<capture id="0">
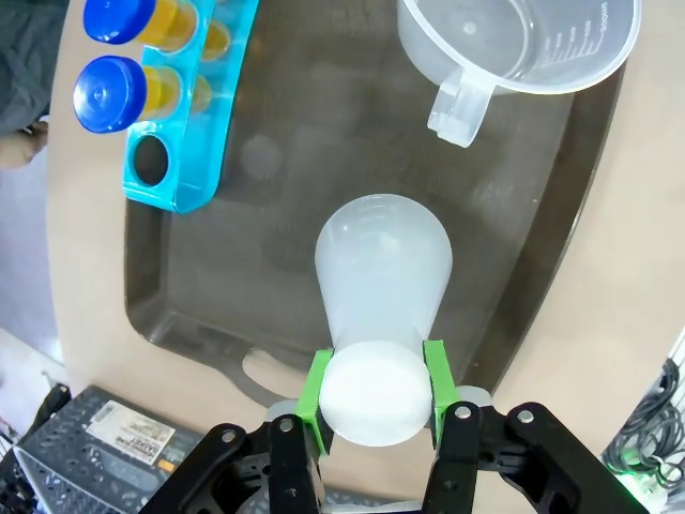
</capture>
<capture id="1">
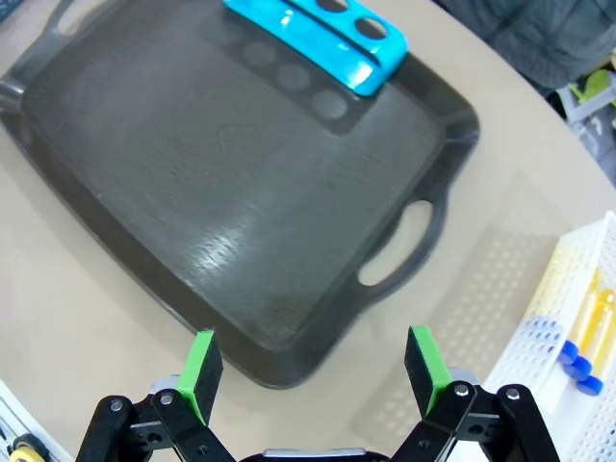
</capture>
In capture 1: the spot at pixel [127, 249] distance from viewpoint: 22.8 centimeters
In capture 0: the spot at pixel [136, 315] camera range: 27.8 centimeters
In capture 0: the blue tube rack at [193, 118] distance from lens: 19.2 centimeters
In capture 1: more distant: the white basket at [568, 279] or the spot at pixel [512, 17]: the spot at pixel [512, 17]
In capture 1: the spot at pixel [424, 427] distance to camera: 7.9 centimeters
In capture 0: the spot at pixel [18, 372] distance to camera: 177.8 centimeters
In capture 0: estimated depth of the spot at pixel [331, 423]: 12.1 centimeters
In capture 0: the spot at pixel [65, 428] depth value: 28.8 centimeters
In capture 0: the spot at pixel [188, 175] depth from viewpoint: 21.0 centimeters
